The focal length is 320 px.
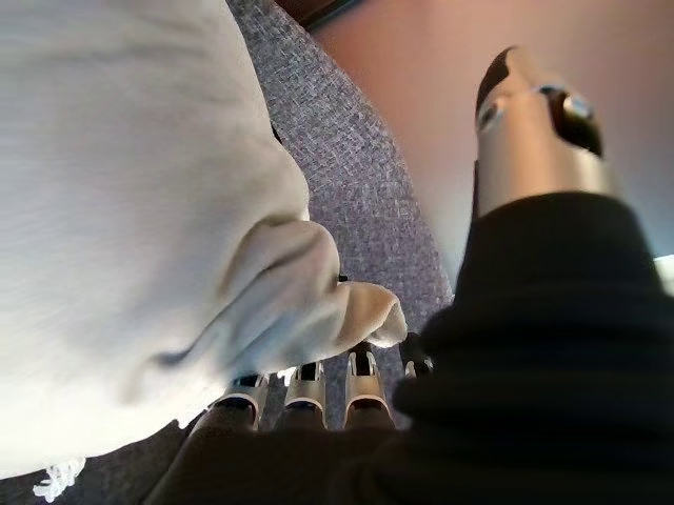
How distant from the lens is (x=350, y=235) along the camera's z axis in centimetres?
48.6

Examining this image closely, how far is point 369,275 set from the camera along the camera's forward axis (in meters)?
0.49

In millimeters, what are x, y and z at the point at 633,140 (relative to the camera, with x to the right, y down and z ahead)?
(455, -176, 496)

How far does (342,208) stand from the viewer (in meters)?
0.48

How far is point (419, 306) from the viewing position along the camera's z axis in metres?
0.48

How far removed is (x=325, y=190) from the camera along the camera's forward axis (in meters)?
0.47

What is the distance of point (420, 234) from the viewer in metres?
0.50

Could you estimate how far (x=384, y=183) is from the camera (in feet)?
1.57

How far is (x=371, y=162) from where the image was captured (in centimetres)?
46.2

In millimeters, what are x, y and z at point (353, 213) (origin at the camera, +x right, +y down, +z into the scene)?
(26, -64, 482)

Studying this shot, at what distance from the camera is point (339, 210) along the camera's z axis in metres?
0.48
